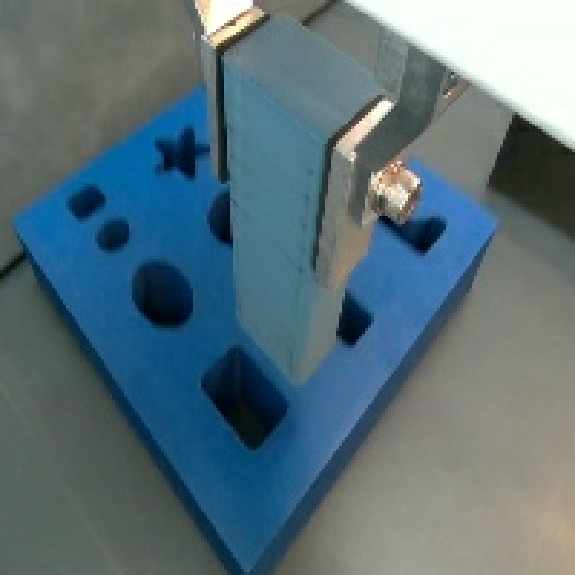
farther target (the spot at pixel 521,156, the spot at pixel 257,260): The spot at pixel 521,156
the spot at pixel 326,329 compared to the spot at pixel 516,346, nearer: The spot at pixel 326,329
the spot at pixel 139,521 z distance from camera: 0.245 meters
